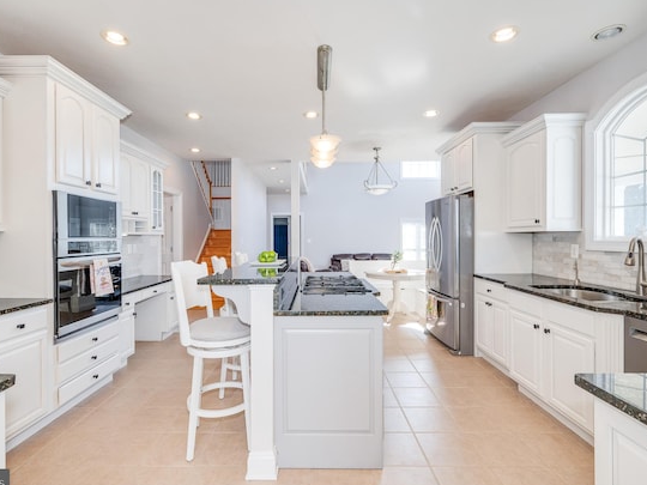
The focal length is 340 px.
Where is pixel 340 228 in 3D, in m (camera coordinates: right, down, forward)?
(0.51, -0.44, 10.47)

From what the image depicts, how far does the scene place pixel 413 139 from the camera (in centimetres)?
490

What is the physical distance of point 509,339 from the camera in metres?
3.08

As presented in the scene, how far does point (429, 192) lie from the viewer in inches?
408

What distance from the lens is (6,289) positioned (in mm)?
2218

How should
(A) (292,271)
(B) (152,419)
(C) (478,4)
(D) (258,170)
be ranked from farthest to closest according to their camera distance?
(D) (258,170), (A) (292,271), (B) (152,419), (C) (478,4)

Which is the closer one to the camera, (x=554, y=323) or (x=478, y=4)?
(x=478, y=4)

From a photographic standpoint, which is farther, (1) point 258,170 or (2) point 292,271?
(1) point 258,170

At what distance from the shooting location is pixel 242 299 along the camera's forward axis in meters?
1.98

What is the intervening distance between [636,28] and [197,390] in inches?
145

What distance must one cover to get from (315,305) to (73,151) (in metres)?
2.11

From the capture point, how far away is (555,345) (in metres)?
2.48

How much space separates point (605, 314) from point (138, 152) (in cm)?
438

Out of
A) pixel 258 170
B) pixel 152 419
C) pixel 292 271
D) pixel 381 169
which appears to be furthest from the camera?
pixel 381 169

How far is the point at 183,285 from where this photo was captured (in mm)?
2123

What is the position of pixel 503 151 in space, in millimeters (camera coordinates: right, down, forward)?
(1916, -973, 3732)

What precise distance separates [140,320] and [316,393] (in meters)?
3.31

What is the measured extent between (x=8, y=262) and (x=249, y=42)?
7.33 feet

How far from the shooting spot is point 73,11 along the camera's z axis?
203 centimetres

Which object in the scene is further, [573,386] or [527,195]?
[527,195]

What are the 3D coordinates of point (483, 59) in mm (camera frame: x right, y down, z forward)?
(1244, -1432, 2721)

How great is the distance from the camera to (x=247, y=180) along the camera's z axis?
22.3 ft

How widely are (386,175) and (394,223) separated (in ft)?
4.83
